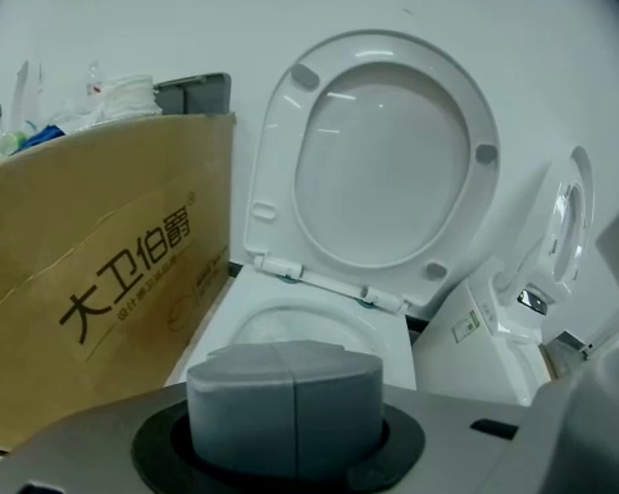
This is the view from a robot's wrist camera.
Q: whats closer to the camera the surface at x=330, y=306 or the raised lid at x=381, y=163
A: The raised lid at x=381, y=163 is closer to the camera.
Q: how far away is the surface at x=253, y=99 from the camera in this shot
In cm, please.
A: The camera is 45.9 cm from the surface at x=253, y=99.
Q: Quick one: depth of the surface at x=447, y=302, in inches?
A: About 25.6 in.
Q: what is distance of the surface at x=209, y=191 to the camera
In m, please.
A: About 0.474 m.
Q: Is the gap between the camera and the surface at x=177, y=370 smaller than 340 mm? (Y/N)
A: N
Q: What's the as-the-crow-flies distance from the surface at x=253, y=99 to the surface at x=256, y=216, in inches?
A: Around 15.5 in.
